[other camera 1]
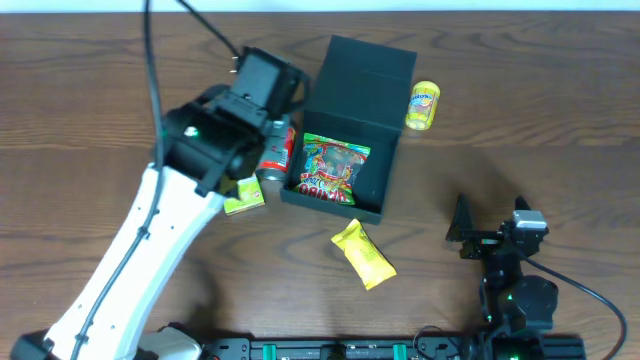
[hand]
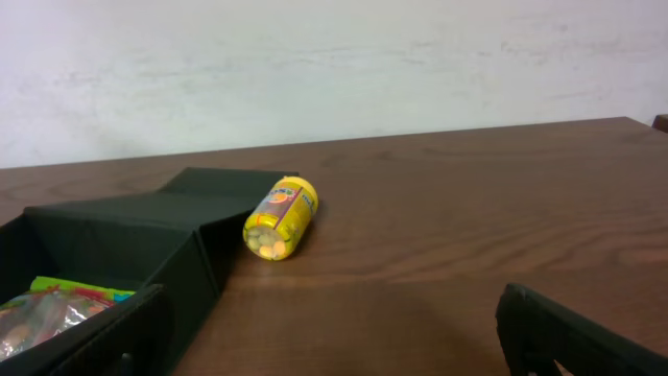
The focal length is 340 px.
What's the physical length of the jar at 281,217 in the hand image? ~3.8 inches
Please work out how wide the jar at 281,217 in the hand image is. ~2.2 inches
